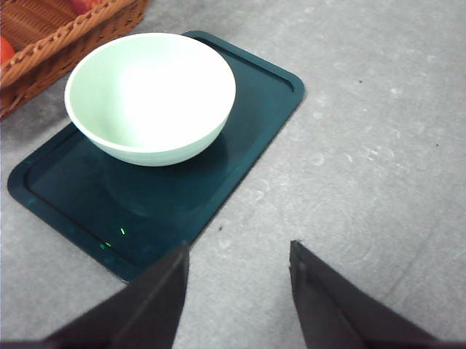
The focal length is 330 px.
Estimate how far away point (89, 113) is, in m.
0.27
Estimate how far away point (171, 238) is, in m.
0.26
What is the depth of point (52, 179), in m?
0.28
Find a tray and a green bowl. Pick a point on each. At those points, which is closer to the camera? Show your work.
Tray: at (168, 211), depth ≈ 27.3 cm
Green bowl: at (149, 95), depth ≈ 31.6 cm
Depths: 27.3 < 31.6
Closer to the camera: tray
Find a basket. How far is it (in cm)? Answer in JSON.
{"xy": [69, 37], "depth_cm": 29.5}
